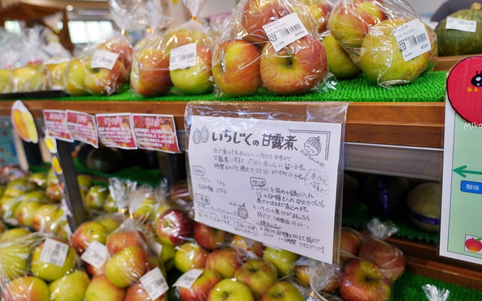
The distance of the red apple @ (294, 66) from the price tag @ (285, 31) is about 5.5 cm.
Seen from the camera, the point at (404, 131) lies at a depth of 43.3 cm.
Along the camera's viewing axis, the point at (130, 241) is 84.0 cm out.
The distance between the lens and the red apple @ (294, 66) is 55.4 cm.
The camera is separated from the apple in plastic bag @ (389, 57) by 53.5 cm.
